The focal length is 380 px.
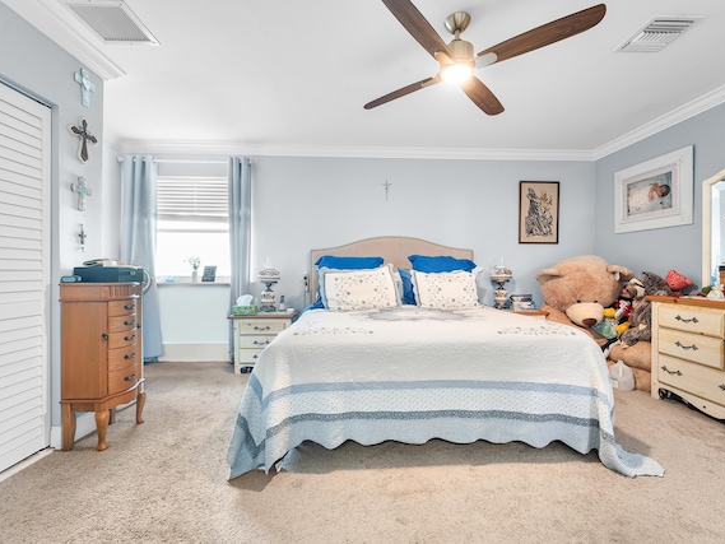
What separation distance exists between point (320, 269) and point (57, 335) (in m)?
2.02

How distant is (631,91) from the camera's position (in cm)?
300

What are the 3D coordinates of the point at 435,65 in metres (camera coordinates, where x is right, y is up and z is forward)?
(0.51, 1.44, 2.62)

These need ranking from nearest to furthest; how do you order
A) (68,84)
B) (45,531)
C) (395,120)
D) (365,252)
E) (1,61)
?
(45,531) < (1,61) < (68,84) < (395,120) < (365,252)

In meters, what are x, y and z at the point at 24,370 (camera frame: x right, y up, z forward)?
(-1.84, -0.53, 2.05)

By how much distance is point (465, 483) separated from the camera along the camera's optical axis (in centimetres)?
184

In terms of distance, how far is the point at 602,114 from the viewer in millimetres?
3447

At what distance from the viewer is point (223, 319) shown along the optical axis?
14.2 ft

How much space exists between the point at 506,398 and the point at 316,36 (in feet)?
7.86

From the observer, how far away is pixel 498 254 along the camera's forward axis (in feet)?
14.8

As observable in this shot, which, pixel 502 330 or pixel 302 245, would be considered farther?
pixel 302 245

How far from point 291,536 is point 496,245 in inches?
151

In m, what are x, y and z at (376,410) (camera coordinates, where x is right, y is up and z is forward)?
(0.08, -0.75, 2.04)

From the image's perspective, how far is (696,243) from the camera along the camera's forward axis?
10.7ft

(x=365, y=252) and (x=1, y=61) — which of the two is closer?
(x=1, y=61)

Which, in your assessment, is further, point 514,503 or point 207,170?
point 207,170

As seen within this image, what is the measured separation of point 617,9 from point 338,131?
2456 millimetres

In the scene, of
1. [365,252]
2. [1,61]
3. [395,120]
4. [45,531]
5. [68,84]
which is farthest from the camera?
[365,252]

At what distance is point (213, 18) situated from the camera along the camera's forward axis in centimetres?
215

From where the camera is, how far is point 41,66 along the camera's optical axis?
2116 mm

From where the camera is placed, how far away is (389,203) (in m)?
4.45

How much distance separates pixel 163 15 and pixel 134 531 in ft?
8.42

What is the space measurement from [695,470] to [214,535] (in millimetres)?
2346
